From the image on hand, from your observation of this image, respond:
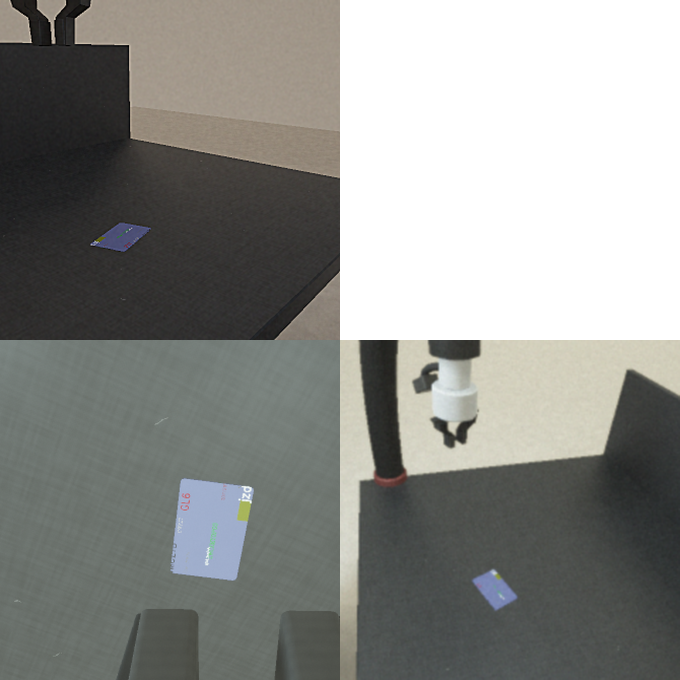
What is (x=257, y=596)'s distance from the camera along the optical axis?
1.363 ft

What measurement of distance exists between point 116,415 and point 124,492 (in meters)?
0.060

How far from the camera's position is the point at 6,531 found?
0.406 meters

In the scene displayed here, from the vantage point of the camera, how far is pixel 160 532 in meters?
0.393

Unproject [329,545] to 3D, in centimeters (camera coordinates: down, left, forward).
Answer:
(2.8, -12.4, 38.5)

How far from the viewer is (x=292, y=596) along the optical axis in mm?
412

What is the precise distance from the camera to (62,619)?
447mm

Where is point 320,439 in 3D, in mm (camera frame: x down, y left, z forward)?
(-49, -104, 344)

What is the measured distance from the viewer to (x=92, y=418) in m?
0.353

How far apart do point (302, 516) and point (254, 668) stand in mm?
163

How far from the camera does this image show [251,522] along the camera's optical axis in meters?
0.381

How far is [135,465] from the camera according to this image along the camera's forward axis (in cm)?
36.7

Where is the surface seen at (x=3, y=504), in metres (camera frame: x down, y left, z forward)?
(-0.004, 0.127, 0.394)

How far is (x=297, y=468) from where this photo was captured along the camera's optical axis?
356mm
